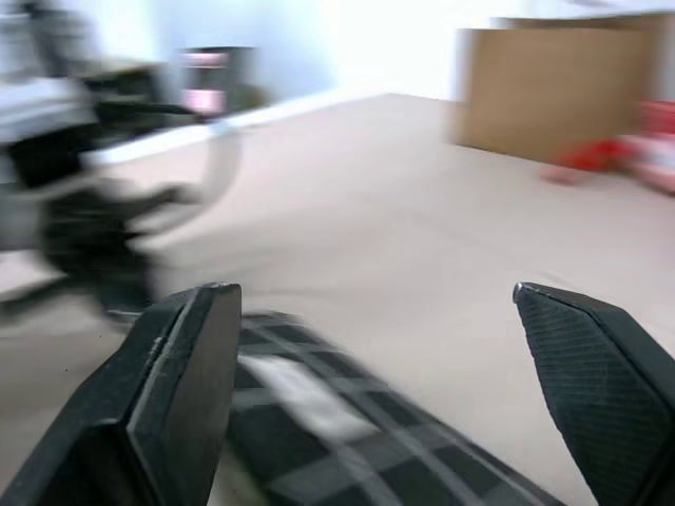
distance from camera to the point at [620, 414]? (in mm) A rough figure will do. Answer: approx. 65 mm
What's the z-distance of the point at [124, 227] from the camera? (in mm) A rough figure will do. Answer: approx. 232 mm
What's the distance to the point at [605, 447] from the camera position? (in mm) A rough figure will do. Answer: approx. 69 mm
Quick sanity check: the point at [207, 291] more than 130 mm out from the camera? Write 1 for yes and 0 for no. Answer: 0
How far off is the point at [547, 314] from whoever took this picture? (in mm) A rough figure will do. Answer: approx. 87 mm
